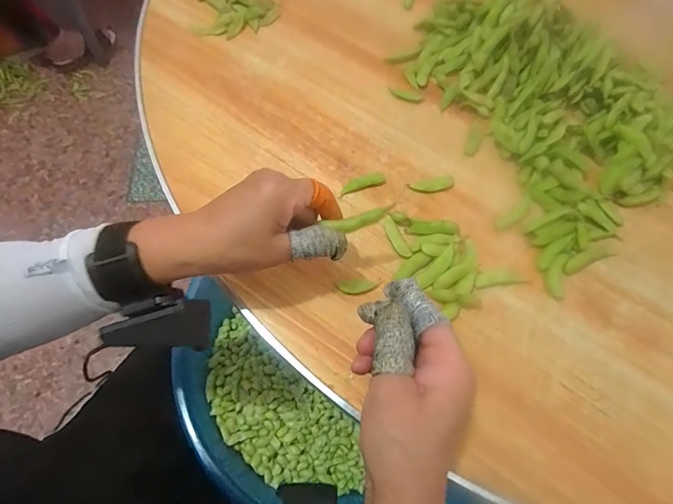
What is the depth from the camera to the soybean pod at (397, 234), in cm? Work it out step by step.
Edges: (385, 217), (408, 257)
Real size across the view ~ 4.3 cm
Size in pixels = sqrt((408 - 385)**2 + (257 - 217)**2) = 46 px
Focal length ~ 400 px
Depth = focal length * real size / size in pixels = 400 * 4.3 / 46 = 37.4 cm
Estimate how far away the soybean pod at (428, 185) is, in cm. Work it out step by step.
Edges: (408, 187), (454, 179)
Real size across the view ~ 4.6 cm
Size in pixels = sqrt((454 - 408)**2 + (187 - 179)**2) = 47 px
Depth = focal length * real size / size in pixels = 400 * 4.6 / 47 = 39.1 cm
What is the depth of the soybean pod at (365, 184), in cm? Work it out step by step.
Edges: (341, 190), (385, 178)
Real size across the view ~ 4.5 cm
Size in pixels = sqrt((385 - 341)**2 + (190 - 178)**2) = 46 px
Depth = focal length * real size / size in pixels = 400 * 4.5 / 46 = 39.1 cm
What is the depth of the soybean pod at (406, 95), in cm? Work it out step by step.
Edges: (390, 92), (423, 97)
Real size across the view ~ 3.8 cm
Size in pixels = sqrt((423 - 390)**2 + (97 - 92)**2) = 33 px
Depth = focal length * real size / size in pixels = 400 * 3.8 / 33 = 46.1 cm
